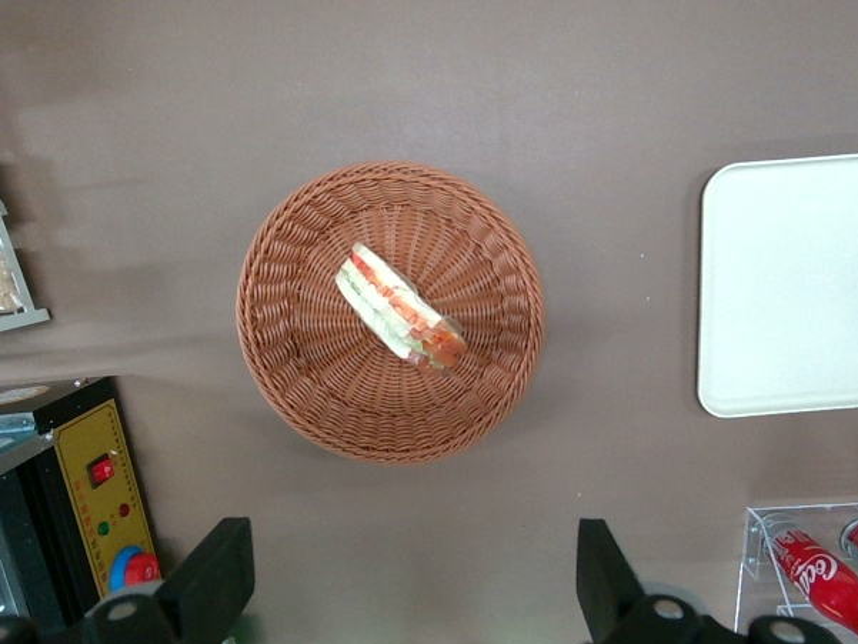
The basket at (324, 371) is on the left or the right of the end effector?

Left for the basket.

How much farther forward along the approach axis is the basket than the fingertips? No need to be exact.

42 centimeters forward.

